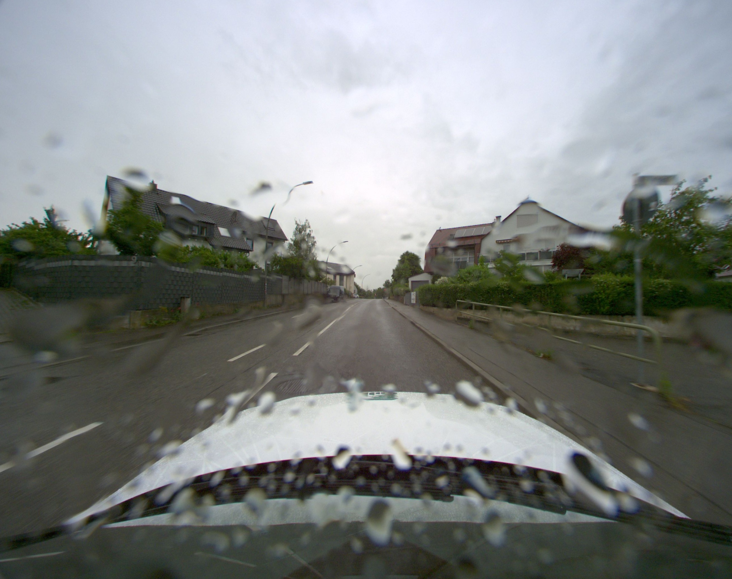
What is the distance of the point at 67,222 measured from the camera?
22.2 meters

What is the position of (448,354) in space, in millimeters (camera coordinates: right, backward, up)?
(1847, -6534, -1574)

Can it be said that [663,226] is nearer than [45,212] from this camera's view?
Yes

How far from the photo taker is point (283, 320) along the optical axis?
1529 cm

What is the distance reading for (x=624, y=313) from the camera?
1080 cm

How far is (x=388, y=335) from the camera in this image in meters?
9.42

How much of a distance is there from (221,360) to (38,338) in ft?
21.4

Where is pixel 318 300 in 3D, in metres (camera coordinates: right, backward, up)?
(-7.81, -40.82, -1.81)

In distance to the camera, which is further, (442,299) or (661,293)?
(442,299)

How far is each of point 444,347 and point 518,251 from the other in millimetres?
26677

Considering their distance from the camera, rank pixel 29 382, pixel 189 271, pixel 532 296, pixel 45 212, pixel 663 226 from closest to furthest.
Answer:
pixel 29 382 → pixel 532 296 → pixel 189 271 → pixel 663 226 → pixel 45 212

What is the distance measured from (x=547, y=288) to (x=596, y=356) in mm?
5757

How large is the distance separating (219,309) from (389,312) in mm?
11047

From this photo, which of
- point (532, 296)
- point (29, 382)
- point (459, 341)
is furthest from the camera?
point (532, 296)

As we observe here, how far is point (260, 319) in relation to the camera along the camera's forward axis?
623 inches

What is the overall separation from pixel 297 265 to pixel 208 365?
77.1 feet

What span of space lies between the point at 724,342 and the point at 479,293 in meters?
8.38

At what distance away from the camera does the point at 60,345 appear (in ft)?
24.8

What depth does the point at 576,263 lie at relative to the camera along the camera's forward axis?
20319 millimetres

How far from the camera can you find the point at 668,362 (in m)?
6.14

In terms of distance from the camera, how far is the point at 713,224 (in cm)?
1149

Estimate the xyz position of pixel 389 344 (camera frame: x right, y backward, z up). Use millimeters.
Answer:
(532, -7826, -1600)

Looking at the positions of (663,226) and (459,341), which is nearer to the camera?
(459,341)
